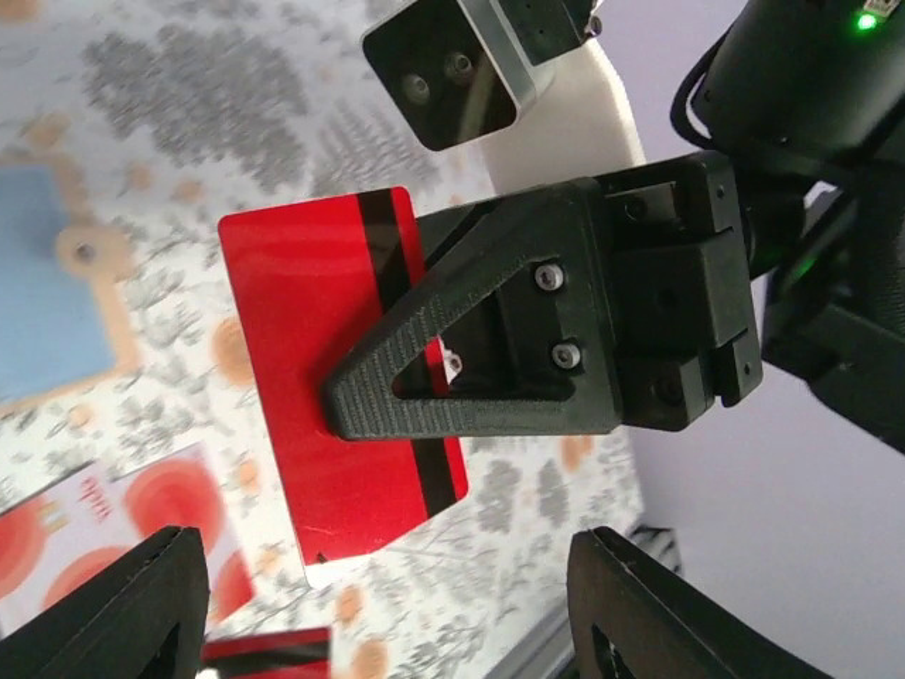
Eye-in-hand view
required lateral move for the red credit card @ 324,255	left
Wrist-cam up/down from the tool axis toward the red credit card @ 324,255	up
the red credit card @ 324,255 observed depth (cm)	14.1
